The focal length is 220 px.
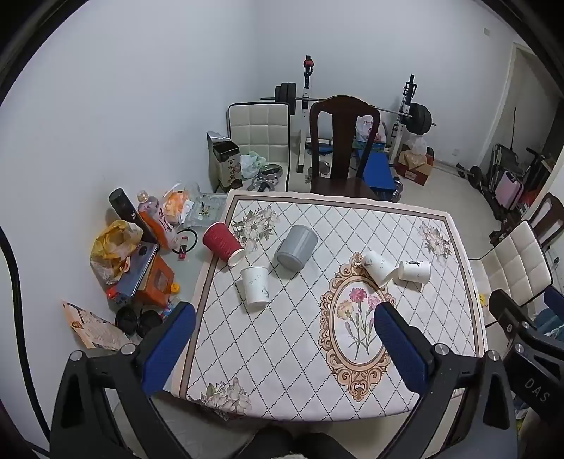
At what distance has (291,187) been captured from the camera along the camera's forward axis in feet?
6.091

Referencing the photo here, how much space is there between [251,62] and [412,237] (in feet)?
6.147

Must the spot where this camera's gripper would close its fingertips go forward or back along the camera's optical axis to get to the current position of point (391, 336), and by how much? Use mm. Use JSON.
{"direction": "back", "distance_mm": 43}

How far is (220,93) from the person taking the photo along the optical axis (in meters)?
1.034

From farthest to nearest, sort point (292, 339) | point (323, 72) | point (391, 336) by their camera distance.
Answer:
point (323, 72) → point (292, 339) → point (391, 336)

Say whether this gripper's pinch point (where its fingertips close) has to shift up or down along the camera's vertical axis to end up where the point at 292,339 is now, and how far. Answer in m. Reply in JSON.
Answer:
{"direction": "down", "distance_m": 0.205}

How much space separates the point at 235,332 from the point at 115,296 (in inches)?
14.05

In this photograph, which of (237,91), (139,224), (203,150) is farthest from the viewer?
(237,91)

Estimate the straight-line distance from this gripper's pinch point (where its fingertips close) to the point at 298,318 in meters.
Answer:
0.414

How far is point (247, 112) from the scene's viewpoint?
1.195m

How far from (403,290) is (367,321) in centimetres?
15.1

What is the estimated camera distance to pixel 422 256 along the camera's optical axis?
60.4 cm

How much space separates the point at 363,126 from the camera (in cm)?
180.1

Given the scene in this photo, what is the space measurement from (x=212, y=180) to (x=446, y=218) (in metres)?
1.222

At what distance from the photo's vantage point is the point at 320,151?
2188mm

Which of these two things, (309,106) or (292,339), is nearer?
(292,339)

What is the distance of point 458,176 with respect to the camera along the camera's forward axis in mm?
2161

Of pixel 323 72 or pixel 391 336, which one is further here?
pixel 323 72

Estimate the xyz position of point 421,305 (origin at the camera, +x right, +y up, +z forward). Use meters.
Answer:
(0.394, -0.190, 0.509)

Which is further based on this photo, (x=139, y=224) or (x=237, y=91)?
(x=237, y=91)

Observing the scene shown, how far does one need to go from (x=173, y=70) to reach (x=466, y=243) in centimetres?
243.9

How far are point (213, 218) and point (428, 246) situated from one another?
74.8cm

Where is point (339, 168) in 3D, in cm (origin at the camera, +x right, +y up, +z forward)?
(34.8, 44.0, 128.3)

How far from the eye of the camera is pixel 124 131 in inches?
18.21

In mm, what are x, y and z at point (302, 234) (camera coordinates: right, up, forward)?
(48, 11, 567)

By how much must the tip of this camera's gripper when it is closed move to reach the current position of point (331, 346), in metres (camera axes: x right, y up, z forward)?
(0.115, -0.222, 0.332)

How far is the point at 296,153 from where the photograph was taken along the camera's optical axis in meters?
2.220
